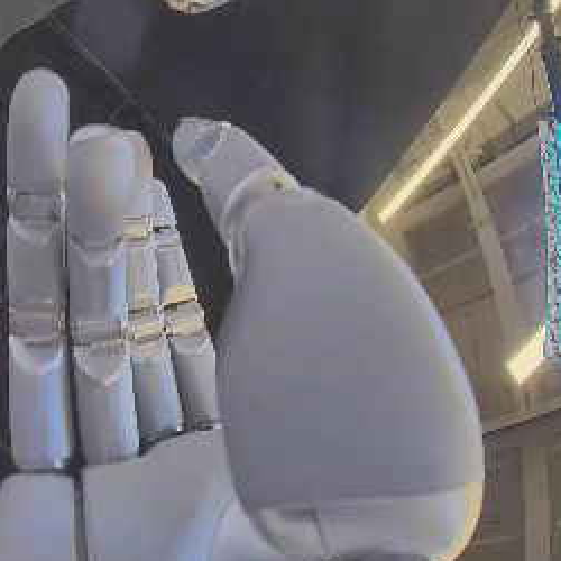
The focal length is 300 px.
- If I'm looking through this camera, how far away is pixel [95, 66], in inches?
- 26.2 in
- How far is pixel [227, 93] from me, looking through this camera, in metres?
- 0.823 m
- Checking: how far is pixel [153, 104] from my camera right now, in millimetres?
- 795 mm
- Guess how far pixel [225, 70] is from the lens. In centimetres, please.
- 77.5 cm
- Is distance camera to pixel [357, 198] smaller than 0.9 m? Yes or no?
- No
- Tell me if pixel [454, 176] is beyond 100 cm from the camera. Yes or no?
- Yes
